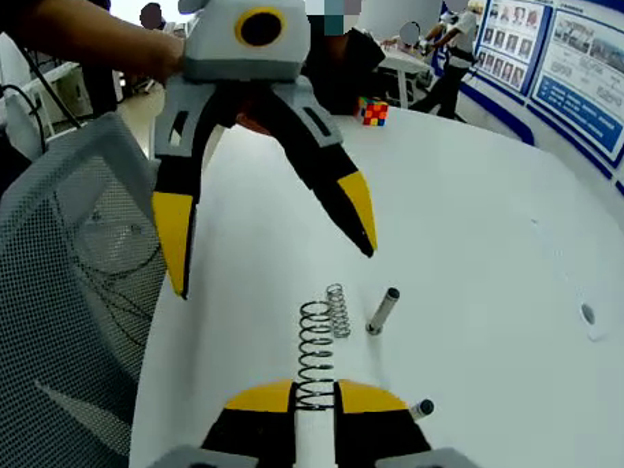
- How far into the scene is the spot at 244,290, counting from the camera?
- Its depth is about 276 millimetres.
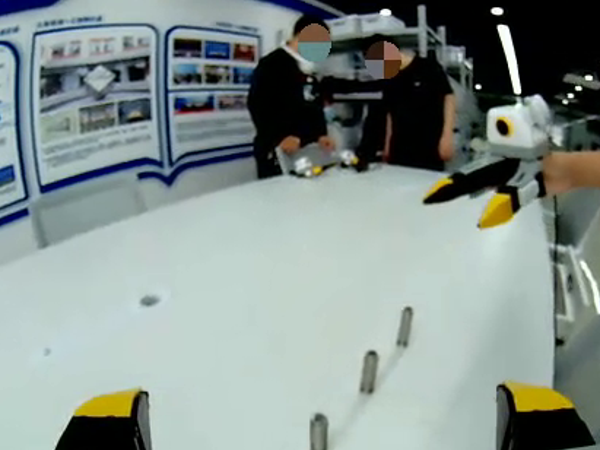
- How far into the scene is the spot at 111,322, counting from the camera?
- Its depth is about 421 millimetres.
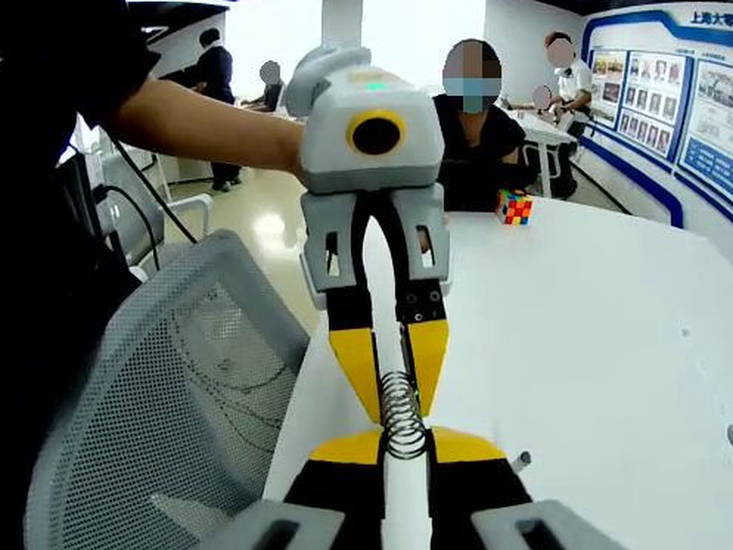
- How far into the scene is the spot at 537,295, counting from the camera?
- Its depth is about 409 millimetres.
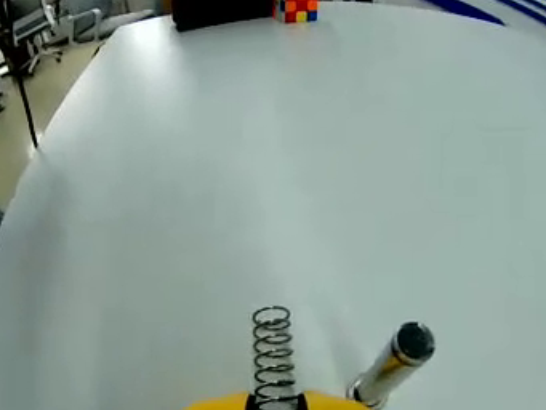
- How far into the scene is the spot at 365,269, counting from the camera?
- Its depth is about 157 millimetres.
